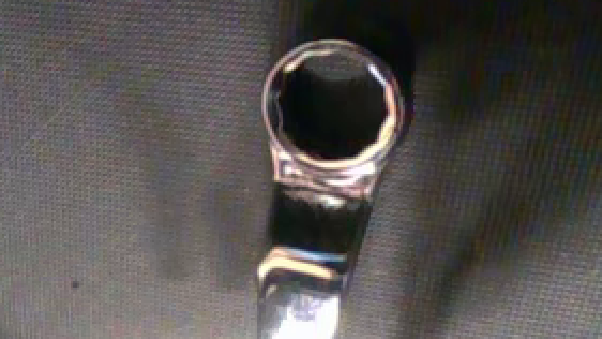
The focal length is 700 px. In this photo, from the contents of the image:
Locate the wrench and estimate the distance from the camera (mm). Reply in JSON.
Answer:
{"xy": [330, 119], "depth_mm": 95}

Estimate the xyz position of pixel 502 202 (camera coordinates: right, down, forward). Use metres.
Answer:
(0.028, 0.005, 0.099)

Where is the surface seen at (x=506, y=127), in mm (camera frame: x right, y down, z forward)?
(28, -6, 95)

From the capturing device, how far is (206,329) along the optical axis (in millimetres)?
116

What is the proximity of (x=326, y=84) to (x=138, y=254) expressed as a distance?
0.044 meters

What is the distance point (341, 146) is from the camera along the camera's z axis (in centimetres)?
9.5

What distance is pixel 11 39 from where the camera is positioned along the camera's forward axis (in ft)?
0.341

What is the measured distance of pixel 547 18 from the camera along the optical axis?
0.292 feet

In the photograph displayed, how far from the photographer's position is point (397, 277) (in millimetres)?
106

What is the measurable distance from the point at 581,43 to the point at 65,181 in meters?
0.079

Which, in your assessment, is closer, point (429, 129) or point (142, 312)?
point (429, 129)

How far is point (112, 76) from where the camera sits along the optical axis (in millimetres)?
103

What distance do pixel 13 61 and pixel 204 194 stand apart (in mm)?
36

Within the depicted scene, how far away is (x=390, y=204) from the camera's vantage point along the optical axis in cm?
10.2

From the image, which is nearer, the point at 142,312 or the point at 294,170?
the point at 294,170

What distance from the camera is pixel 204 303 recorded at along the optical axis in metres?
0.115

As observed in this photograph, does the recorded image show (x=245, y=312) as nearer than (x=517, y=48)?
No
